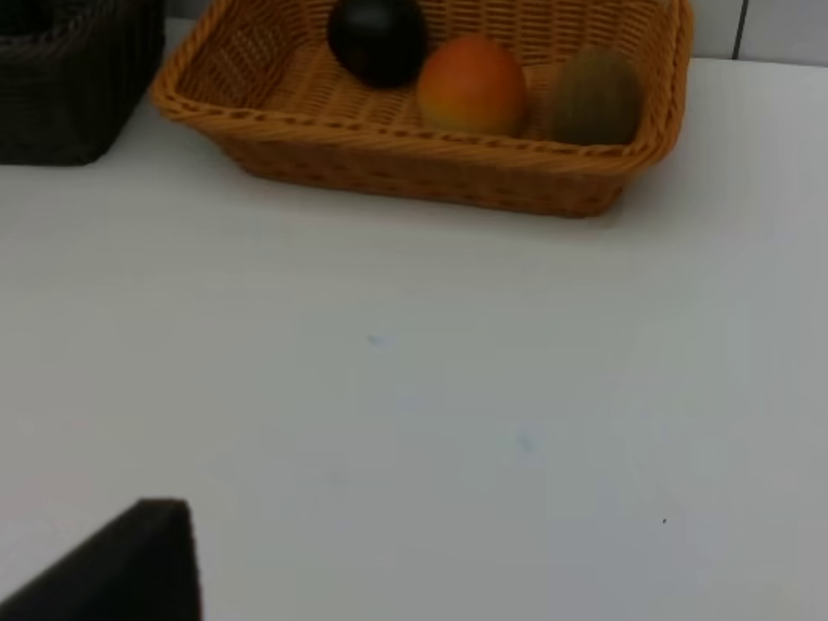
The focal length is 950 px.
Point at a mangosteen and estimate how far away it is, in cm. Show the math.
Location: (377, 33)
Edges: (327, 34), (428, 34)
Size in the image = 428 - 327 = 101 px
True size: about 6.3 cm
Distance = focal length * true size / size in the image = 950 * 6.3 / 101 = 59.3 cm
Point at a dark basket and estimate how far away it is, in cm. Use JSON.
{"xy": [71, 57], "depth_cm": 52.7}
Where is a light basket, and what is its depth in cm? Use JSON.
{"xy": [418, 175], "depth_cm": 53.6}
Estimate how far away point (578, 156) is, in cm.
49.5
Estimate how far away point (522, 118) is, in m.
0.579
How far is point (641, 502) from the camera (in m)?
0.425
